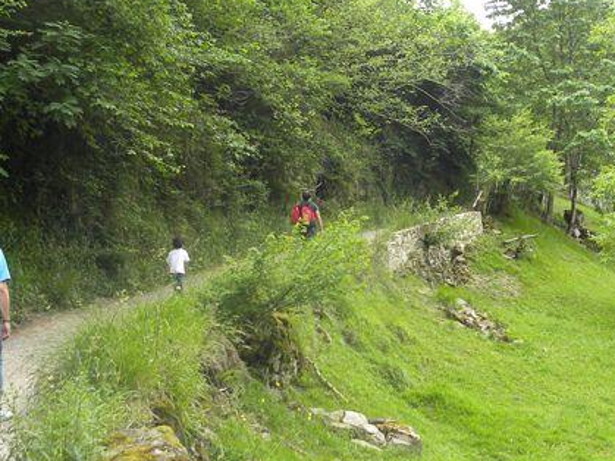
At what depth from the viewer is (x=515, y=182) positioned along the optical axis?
89.7 ft

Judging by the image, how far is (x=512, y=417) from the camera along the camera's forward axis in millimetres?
12987

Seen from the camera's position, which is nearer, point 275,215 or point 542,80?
point 275,215

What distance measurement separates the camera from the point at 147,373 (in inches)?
247

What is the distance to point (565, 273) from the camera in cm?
2562

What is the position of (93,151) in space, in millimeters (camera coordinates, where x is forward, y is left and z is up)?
(12928, 4089, 1510)

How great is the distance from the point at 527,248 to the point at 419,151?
6095 millimetres

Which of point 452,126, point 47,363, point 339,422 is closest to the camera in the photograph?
point 47,363

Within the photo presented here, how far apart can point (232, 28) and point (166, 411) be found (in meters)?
10.0

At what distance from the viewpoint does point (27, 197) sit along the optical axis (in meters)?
12.1

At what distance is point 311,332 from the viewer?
1113 cm

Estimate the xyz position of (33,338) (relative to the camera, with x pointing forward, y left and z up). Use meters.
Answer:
(9.19, 3.70, -1.46)

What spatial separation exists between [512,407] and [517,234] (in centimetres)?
1571

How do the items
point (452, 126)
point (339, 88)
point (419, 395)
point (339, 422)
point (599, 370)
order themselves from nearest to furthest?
1. point (339, 422)
2. point (419, 395)
3. point (599, 370)
4. point (339, 88)
5. point (452, 126)

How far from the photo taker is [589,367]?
1748 cm

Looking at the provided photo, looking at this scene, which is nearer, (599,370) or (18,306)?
(18,306)

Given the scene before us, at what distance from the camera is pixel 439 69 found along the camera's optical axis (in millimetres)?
23787

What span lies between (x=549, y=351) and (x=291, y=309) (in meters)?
11.2

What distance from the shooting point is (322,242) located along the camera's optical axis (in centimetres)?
918

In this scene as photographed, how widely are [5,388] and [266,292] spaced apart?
3165 mm

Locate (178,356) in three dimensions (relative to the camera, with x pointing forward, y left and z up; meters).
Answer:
(6.79, 1.30, -1.28)

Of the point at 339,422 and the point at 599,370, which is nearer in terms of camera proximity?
the point at 339,422

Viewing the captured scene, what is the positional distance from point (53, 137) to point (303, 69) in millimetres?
7573
